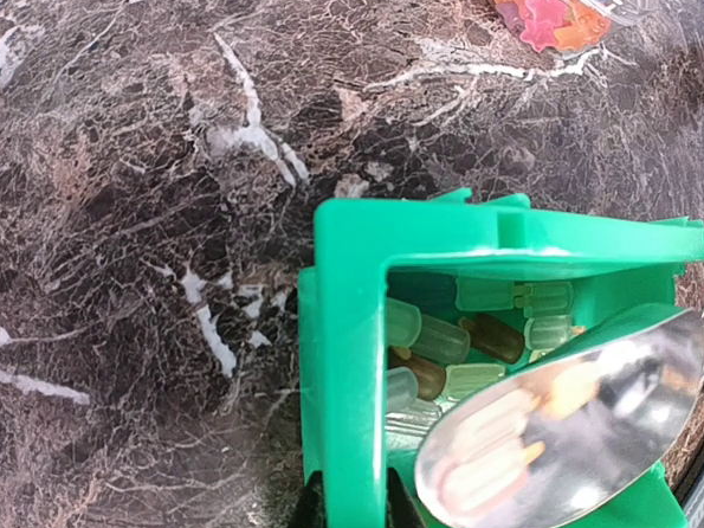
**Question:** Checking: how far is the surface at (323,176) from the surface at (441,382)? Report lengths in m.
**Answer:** approximately 0.09 m

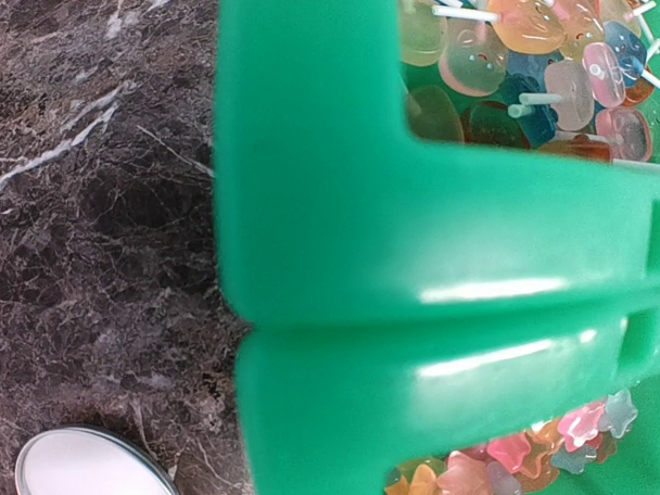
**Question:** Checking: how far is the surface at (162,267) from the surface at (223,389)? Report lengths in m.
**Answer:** approximately 0.06 m

